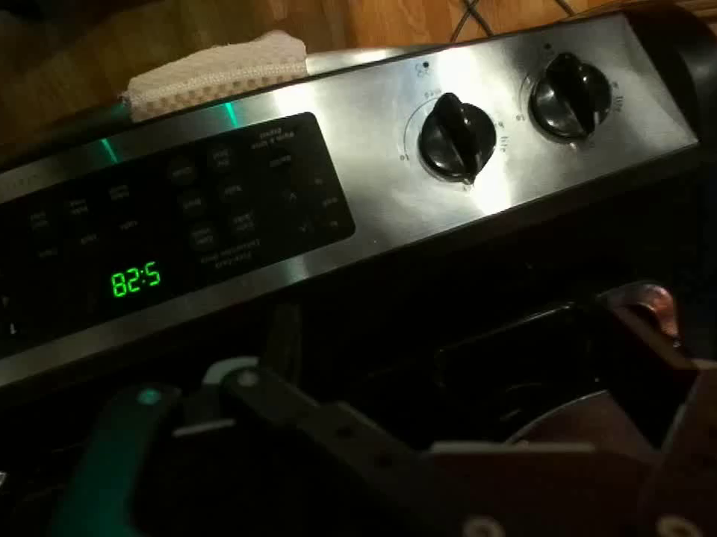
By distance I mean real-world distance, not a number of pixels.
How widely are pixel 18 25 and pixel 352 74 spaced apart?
3.225 ft

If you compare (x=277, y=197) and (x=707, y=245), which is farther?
(x=707, y=245)

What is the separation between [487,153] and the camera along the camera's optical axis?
32.8 centimetres

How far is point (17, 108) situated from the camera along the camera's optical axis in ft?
3.487

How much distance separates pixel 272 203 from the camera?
0.331 metres

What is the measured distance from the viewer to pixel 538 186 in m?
0.335

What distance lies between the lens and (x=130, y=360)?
1.058 ft

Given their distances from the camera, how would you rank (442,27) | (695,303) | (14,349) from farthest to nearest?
1. (442,27)
2. (695,303)
3. (14,349)

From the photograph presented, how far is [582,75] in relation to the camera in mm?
325

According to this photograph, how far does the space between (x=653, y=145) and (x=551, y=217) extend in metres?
0.076

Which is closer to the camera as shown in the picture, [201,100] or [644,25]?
[644,25]

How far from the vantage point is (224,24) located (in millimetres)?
1077

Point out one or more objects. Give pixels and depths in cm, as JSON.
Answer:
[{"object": "buttons", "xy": [189, 201], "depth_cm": 33.1}]

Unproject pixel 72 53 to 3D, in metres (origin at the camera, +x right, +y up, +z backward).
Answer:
(-0.553, 0.417, -1.046)

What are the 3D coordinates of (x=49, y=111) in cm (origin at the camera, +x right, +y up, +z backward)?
(-61.5, 31.3, -107.6)

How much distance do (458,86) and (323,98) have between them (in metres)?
0.084

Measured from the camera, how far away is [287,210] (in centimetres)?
33.1
